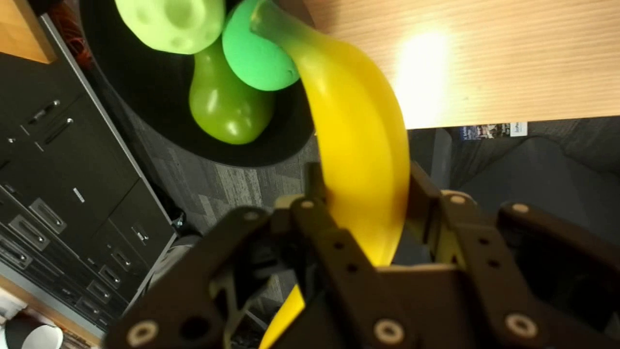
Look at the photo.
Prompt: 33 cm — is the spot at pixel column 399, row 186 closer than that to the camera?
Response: Yes.

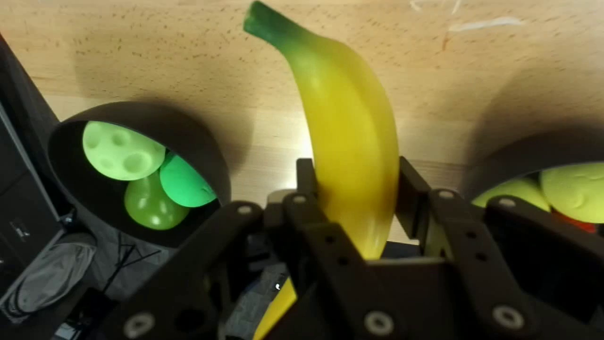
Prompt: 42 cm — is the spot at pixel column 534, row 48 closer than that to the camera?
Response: Yes.

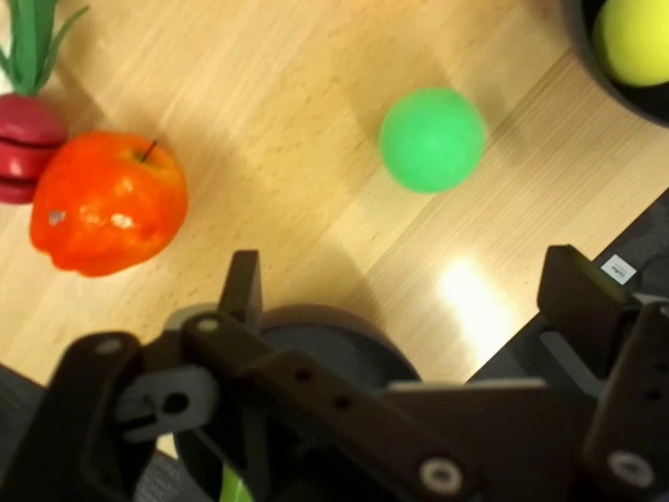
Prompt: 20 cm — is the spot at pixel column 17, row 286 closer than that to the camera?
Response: No.

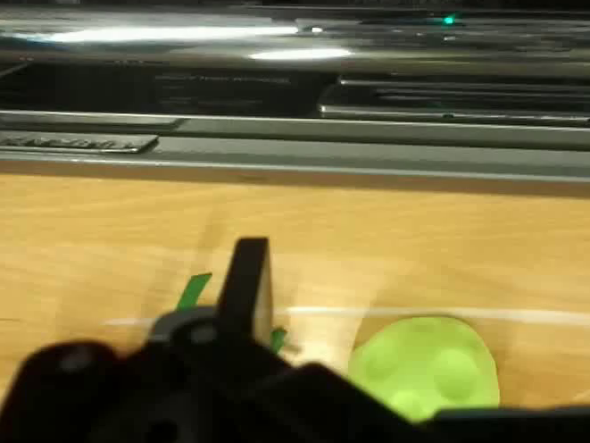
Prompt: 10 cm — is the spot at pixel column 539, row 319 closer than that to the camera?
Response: No.

